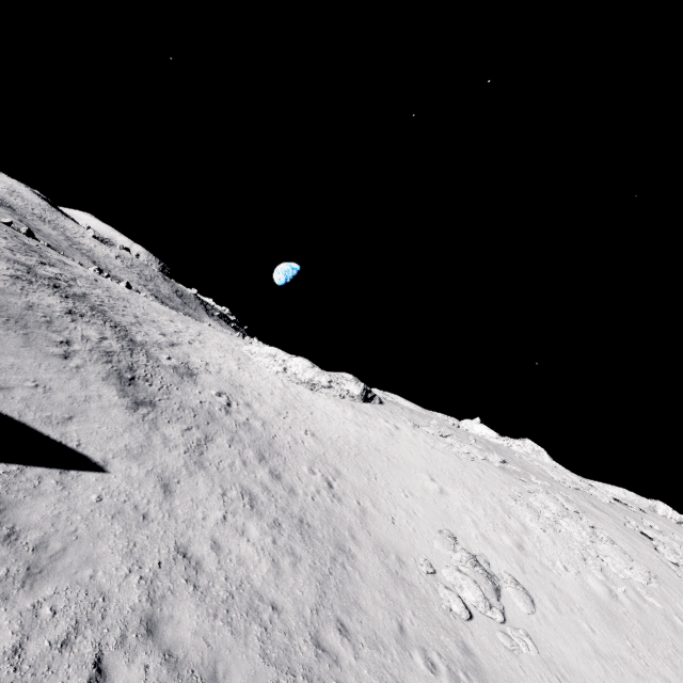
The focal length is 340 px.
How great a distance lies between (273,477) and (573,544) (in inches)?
739

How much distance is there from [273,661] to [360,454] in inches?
580

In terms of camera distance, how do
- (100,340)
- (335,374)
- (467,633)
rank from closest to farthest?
(467,633), (100,340), (335,374)

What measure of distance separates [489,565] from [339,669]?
1075 cm

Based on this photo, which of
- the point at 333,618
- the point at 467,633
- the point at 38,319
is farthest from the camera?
the point at 38,319

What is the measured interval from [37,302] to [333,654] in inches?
820

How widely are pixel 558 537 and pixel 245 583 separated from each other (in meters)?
20.2

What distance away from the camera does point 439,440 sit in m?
30.3

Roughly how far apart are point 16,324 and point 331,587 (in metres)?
16.2

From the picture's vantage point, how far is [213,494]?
1171 centimetres

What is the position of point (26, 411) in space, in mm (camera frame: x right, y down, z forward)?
(-9472, 2100, 10258)

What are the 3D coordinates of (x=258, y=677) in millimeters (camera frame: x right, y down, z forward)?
(-1668, 6768, 6887)

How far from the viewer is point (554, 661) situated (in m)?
12.0

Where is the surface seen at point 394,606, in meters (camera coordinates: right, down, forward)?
(1.70, 8.55, 11.01)

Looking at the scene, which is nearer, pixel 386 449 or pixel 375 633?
pixel 375 633

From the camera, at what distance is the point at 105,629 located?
245 inches

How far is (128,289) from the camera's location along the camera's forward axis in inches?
1962

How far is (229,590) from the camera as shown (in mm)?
8523

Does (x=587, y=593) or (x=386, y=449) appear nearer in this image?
(x=587, y=593)

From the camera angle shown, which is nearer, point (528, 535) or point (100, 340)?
point (100, 340)

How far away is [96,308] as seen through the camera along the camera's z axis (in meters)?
23.5

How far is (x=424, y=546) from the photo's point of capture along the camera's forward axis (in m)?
15.2

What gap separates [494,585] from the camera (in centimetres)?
1433
